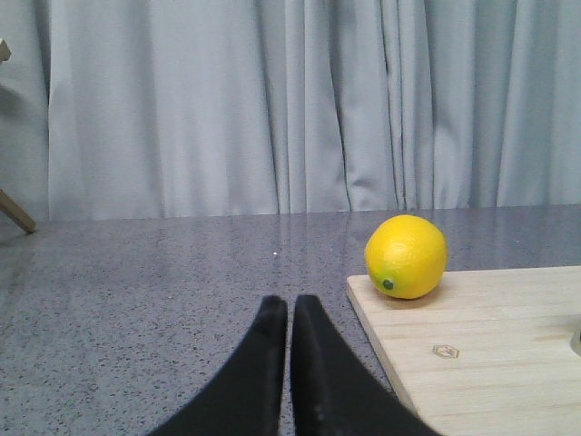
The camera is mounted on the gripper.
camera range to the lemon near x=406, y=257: 35.9 cm
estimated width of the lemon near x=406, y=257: 6.9 cm
